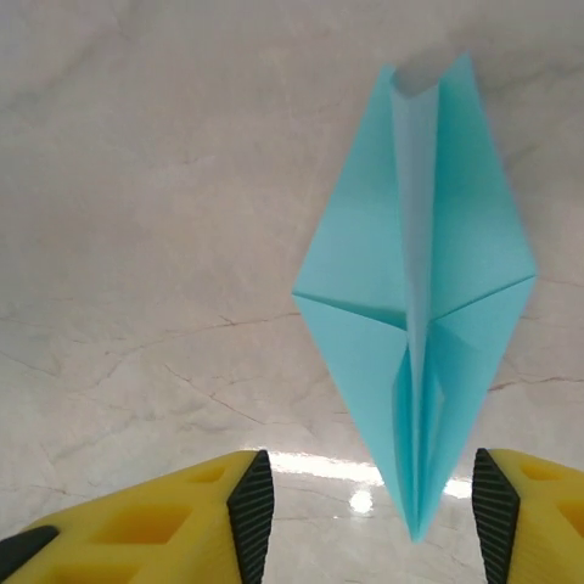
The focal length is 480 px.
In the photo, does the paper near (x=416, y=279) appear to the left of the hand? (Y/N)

N

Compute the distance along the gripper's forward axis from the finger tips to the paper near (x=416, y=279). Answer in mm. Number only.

119

